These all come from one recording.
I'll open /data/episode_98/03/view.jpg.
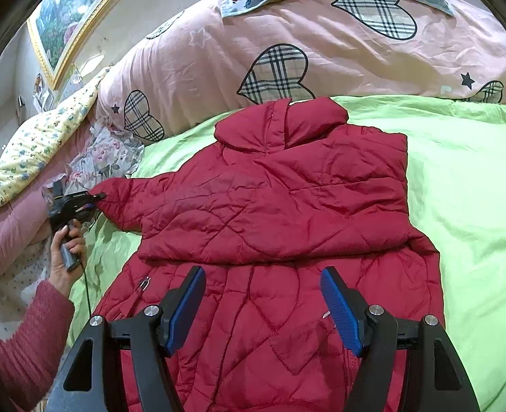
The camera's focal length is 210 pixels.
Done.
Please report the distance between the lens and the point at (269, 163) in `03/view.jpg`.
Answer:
30cm.
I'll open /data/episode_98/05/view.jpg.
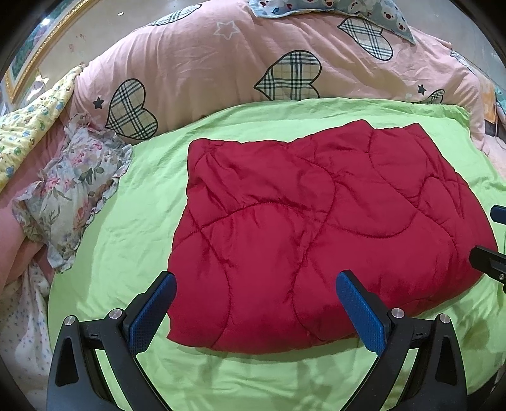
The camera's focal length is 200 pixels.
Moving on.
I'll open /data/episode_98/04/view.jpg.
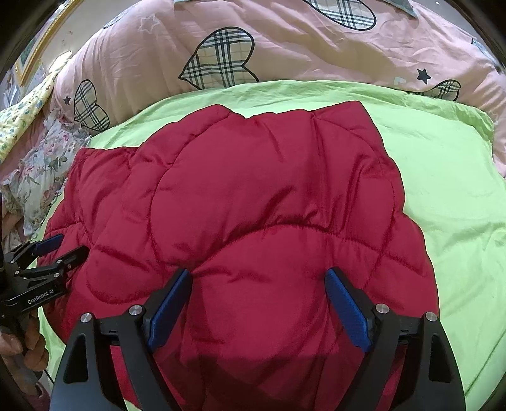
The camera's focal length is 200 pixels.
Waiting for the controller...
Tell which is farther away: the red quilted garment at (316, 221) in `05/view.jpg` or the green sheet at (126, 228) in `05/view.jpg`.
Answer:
The green sheet.
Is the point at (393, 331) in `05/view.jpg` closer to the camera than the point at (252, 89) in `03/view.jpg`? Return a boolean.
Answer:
True
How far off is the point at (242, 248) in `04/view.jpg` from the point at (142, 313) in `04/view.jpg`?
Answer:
6cm.
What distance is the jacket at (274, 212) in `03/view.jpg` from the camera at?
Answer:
26cm.
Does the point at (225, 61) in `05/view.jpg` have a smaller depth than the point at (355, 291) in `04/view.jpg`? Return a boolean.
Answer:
False
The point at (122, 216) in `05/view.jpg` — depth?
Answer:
41cm.
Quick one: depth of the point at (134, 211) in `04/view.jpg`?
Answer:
13cm.
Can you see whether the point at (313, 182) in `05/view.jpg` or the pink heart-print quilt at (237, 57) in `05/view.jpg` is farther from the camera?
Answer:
The pink heart-print quilt at (237, 57) in `05/view.jpg`.
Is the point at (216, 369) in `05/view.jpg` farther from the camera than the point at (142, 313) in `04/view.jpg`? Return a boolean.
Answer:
True
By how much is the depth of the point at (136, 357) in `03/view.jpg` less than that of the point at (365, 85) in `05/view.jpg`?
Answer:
40cm.
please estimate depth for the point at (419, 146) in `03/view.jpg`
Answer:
27cm.
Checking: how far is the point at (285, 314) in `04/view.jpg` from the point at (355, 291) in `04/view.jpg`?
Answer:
4cm.
